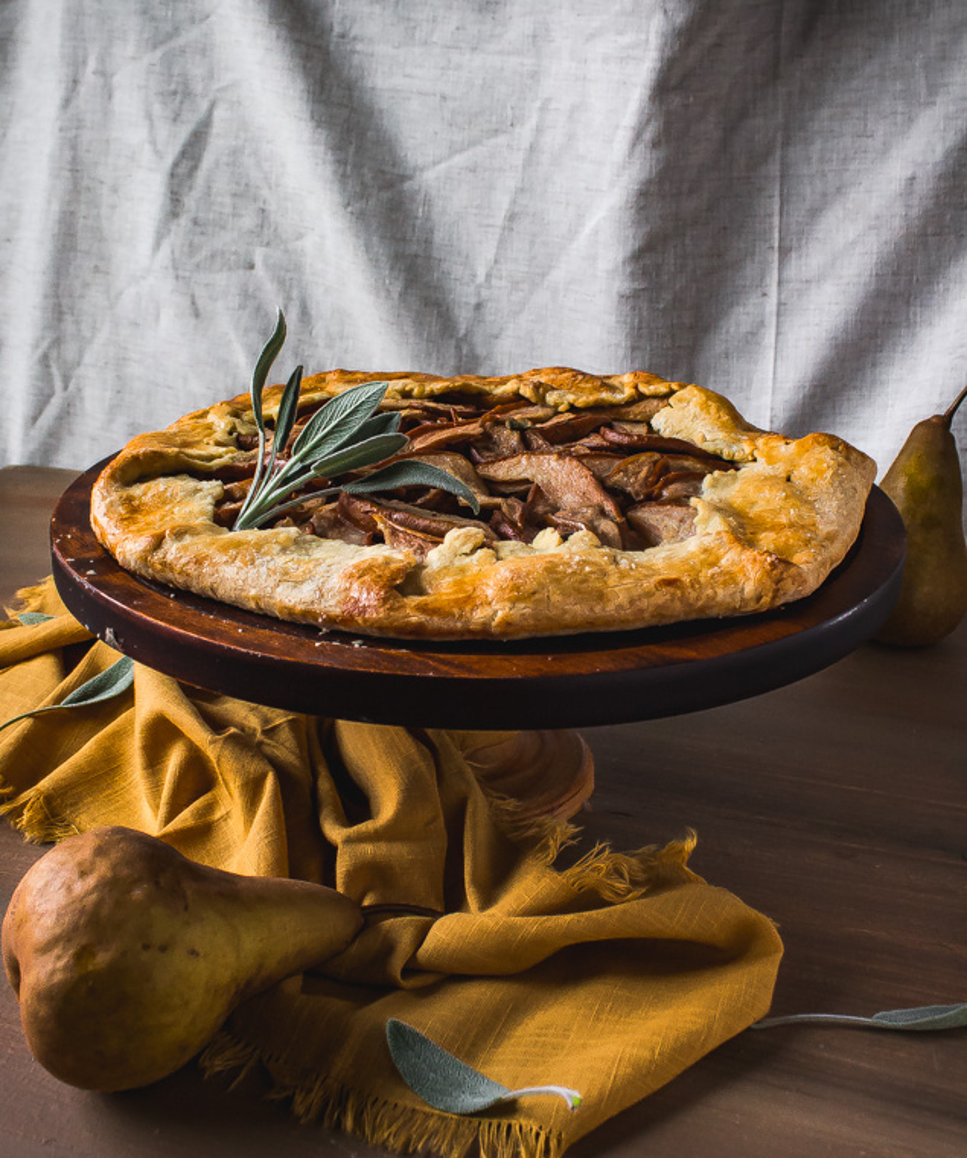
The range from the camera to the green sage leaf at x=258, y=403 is 733 mm.
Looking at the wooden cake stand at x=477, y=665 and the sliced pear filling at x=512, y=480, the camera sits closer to the wooden cake stand.
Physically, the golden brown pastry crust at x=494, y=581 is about 269 mm in length.
